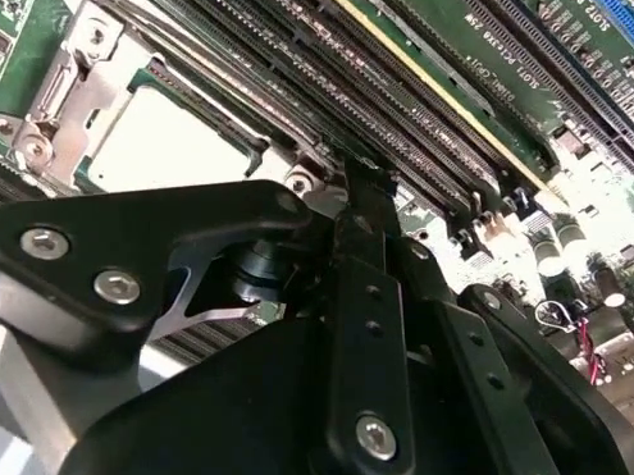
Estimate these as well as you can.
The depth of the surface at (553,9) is 122 mm.
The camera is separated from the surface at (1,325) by 70 mm.
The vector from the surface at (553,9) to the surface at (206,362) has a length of 116 mm.
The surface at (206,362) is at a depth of 73 mm.
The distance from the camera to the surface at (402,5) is 125 mm.
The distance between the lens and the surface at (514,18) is 115 mm.
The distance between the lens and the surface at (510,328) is 110 mm.
